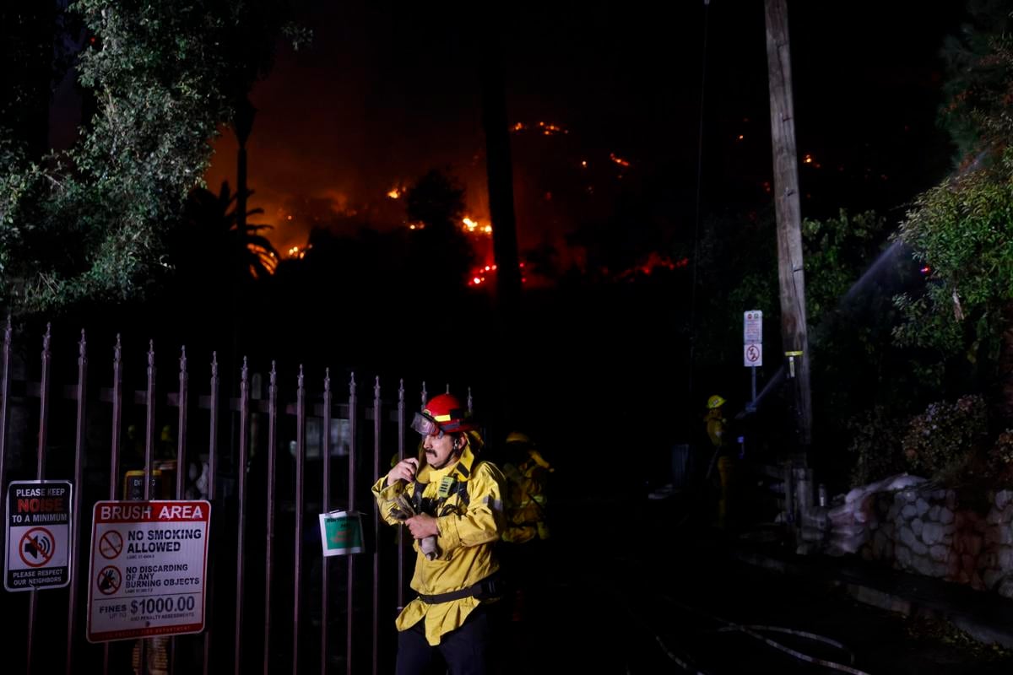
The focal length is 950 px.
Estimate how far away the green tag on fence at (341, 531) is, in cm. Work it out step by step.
Endpoints: (341, 510), (341, 555)
Real span ≈ 26.8 cm
Span in the image = 555 − 510 = 45 px
Distance from the camera = focal length × real span ÷ span in the image = 950 × 26.8 ÷ 45 = 565.8 cm
